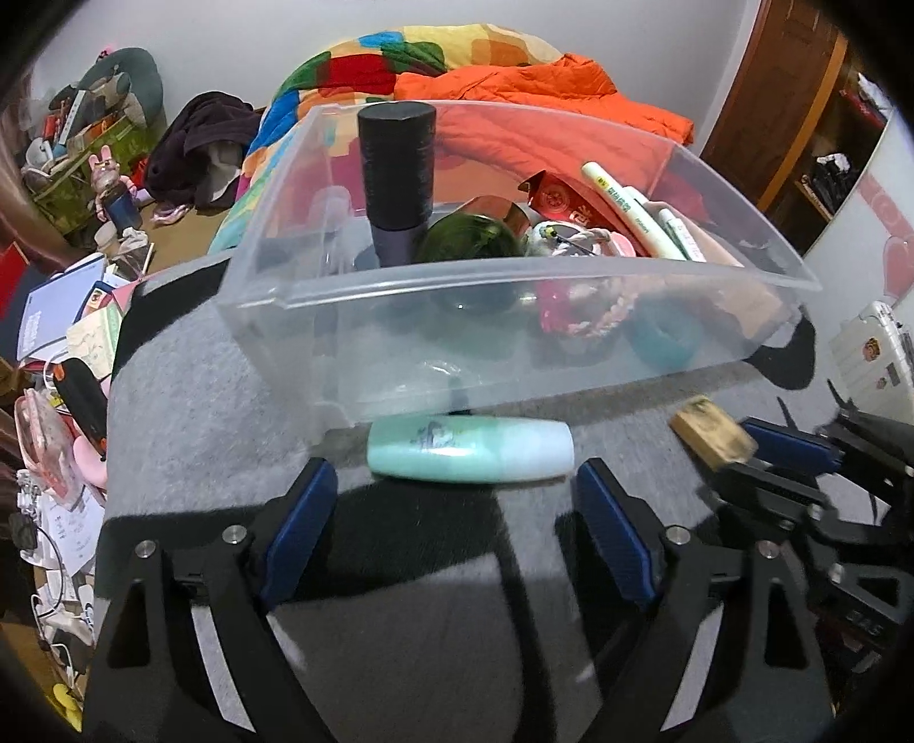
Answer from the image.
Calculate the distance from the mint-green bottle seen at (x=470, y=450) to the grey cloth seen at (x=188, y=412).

around 5in

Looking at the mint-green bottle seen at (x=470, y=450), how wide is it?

around 1in

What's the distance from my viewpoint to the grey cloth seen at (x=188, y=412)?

around 5in

